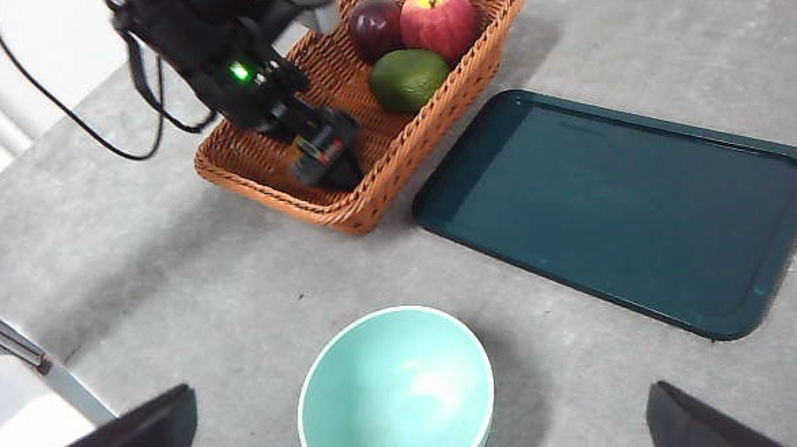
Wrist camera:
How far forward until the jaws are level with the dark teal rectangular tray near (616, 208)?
about 0.329 meters
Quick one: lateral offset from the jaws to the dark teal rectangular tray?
right 0.143 meters
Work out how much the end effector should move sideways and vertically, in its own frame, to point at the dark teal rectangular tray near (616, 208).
right 0.143 meters, down 0.059 meters
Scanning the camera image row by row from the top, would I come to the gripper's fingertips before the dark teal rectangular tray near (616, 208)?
no
